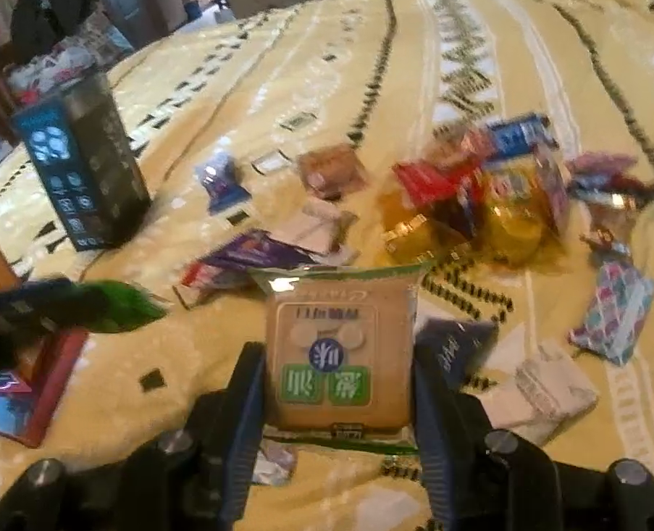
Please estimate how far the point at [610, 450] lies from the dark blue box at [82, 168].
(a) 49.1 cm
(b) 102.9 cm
a
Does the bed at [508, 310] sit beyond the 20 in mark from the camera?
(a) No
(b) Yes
a
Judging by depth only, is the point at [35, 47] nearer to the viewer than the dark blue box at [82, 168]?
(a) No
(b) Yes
a
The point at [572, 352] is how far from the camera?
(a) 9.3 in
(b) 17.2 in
a
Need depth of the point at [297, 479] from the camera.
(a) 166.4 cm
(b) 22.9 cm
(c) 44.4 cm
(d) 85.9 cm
b
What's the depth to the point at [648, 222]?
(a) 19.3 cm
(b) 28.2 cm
b
